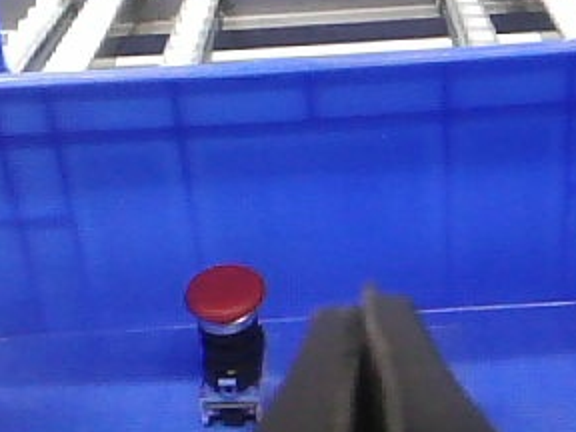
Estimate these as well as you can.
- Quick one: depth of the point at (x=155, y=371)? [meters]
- 0.55 meters.
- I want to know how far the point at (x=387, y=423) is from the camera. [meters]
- 0.09 meters.
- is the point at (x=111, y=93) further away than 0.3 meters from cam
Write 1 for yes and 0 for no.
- 1
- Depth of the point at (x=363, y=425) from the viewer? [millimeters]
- 94 millimeters.
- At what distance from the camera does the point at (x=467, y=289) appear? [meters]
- 0.56 meters.
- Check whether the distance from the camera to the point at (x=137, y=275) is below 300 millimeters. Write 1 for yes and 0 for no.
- 0
